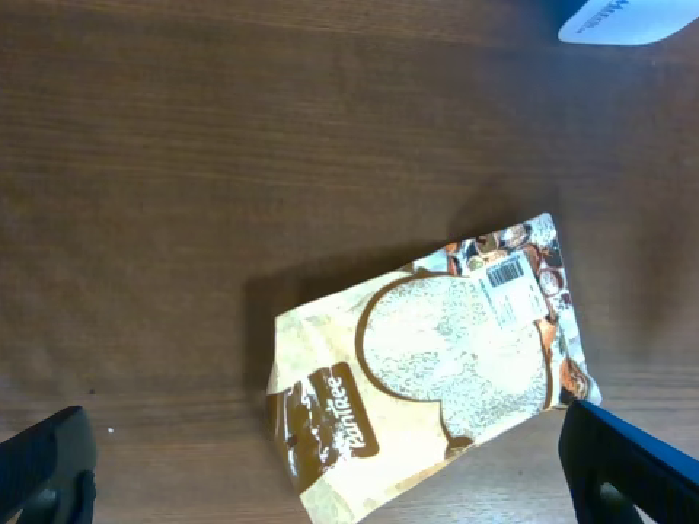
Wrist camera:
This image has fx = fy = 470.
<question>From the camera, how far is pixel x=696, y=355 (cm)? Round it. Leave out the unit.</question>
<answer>39</answer>
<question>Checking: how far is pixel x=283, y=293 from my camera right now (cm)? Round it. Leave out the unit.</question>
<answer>32</answer>
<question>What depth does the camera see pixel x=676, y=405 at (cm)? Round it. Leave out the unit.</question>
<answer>39</answer>
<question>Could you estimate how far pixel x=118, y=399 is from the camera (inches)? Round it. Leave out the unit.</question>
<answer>12</answer>
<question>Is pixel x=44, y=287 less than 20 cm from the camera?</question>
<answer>nope</answer>
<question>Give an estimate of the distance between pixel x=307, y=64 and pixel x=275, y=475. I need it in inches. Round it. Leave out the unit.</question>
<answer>11</answer>
